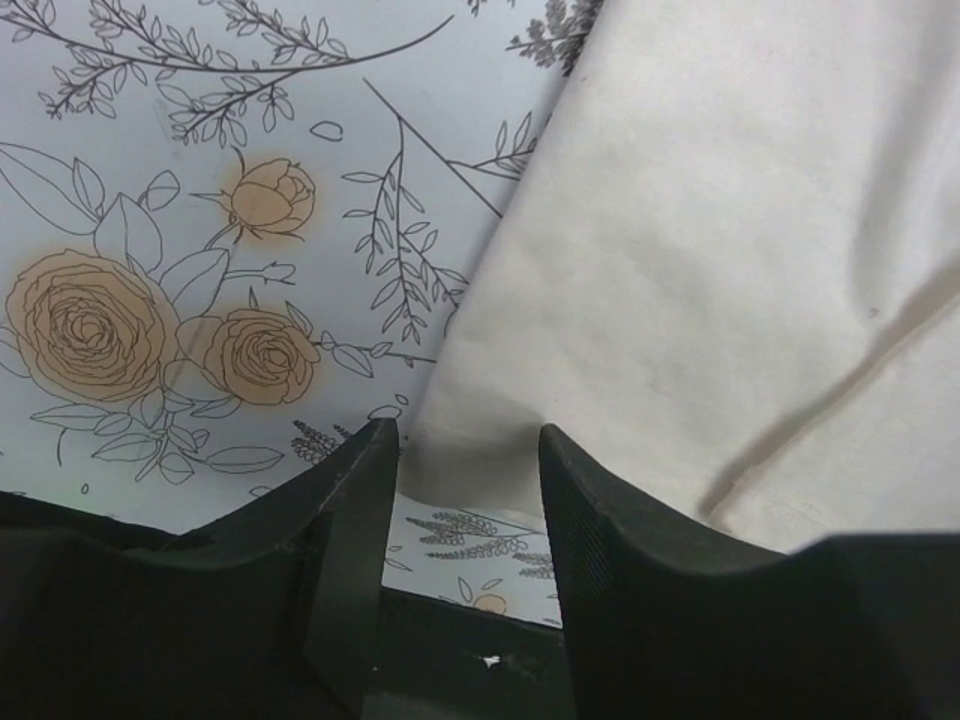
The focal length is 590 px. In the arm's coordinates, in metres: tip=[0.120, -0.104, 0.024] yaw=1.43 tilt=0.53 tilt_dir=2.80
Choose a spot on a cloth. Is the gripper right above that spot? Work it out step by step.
Cloth: at (725, 236)
Where the gripper would land: (460, 425)
Offset right in the image ≈ 0.062 m
Offset up in the image ≈ 0.049 m
Image right, in the arm's axes = (cos(yaw), sin(yaw)) = (cos(1.43), sin(1.43)) = (0.140, 0.990)
Image up, in the arm's axes = (-sin(yaw), cos(yaw)) = (-0.990, 0.140)
Move = offset right * image right + offset up * image up = 0.062 * (0.140, 0.990) + 0.049 * (-0.990, 0.140) = (-0.040, 0.068) m
New position = tip + move = (0.120, -0.104) + (-0.040, 0.068) = (0.080, -0.036) m
Length of the move = sqrt((-0.040)^2 + 0.068^2) = 0.079 m
Lined up (within 0.02 m)? 0.079 >= 0.02, so no
